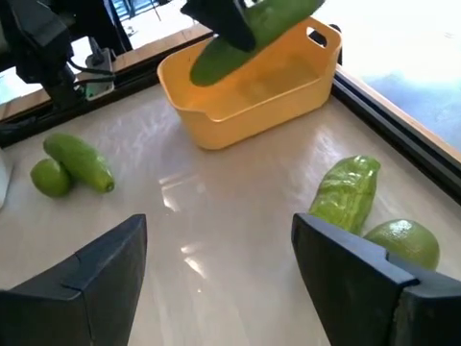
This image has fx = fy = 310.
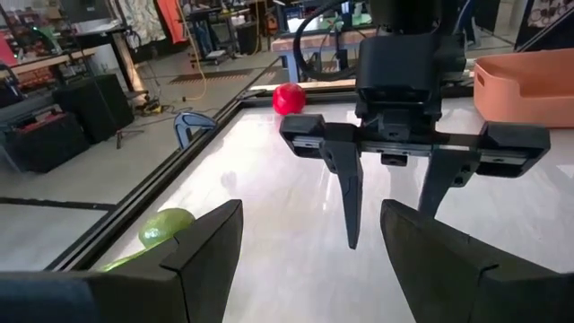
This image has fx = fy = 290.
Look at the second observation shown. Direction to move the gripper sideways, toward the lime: left.
